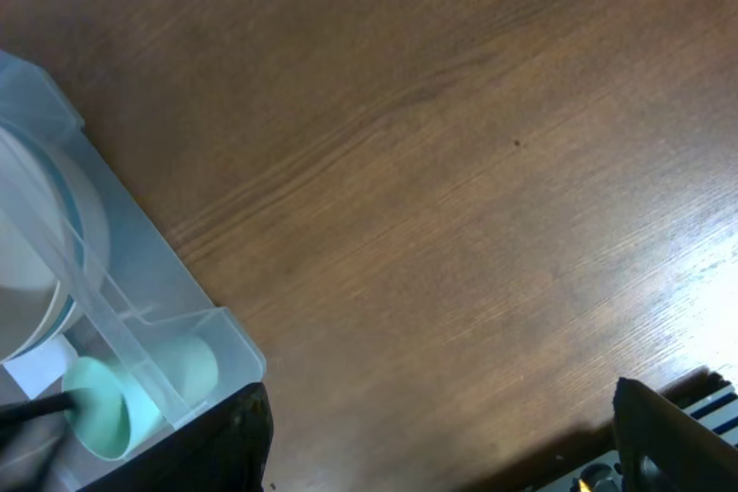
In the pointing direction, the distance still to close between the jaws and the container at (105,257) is 264 millimetres.
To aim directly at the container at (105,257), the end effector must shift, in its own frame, down.
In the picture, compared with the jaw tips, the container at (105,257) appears higher.
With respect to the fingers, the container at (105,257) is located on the left.
